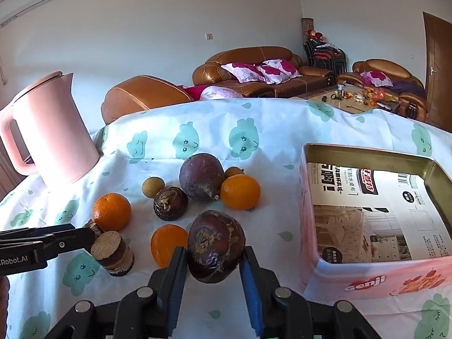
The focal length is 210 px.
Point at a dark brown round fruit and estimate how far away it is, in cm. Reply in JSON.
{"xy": [216, 236], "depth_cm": 10.6}
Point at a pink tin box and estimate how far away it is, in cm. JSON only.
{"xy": [379, 264], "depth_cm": 8.9}
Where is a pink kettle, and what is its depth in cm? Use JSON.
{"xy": [49, 134], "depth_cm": 28.2}
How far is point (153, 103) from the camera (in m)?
1.06
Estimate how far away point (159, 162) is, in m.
0.32
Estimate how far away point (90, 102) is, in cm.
180.3
